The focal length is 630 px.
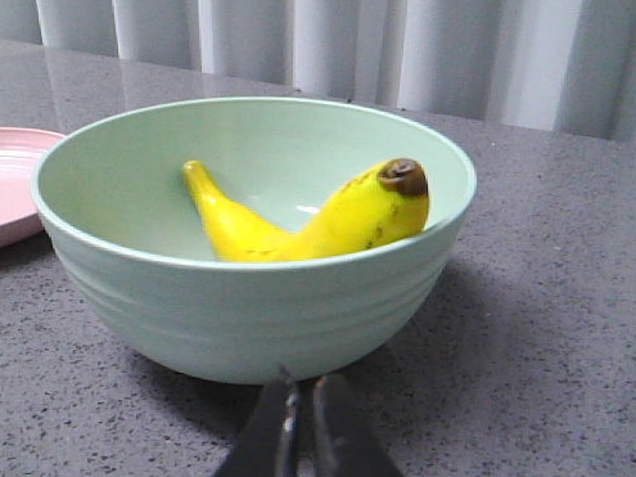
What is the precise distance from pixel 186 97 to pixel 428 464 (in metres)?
0.547

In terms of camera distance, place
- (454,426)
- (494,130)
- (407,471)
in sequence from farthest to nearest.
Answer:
(494,130)
(454,426)
(407,471)

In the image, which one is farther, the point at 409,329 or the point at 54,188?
the point at 409,329

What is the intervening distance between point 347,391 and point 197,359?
0.145 meters

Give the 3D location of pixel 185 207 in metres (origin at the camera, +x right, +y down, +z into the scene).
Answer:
(-0.077, -0.018, 0.365)

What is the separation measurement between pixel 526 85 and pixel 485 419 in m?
0.461

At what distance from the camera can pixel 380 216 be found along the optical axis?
23.2 centimetres

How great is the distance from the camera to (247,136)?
375mm

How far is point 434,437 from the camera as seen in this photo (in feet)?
0.877

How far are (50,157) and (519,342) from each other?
248mm

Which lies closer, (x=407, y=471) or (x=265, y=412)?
(x=265, y=412)

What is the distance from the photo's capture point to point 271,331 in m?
0.221

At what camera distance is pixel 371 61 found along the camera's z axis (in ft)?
2.357

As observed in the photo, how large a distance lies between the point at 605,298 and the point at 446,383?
131 millimetres

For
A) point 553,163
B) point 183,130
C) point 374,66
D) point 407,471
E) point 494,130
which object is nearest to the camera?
point 407,471

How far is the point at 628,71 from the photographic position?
0.624 metres

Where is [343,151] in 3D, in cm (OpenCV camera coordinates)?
(1.5, -5.1, 36.6)

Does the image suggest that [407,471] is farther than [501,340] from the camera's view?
No

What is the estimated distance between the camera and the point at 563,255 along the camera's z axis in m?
0.412

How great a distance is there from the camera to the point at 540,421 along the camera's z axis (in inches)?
10.97

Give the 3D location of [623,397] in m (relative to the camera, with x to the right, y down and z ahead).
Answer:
(0.140, 0.073, 0.294)

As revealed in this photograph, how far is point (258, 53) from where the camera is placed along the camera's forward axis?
0.770 metres

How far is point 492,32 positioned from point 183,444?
0.549 m
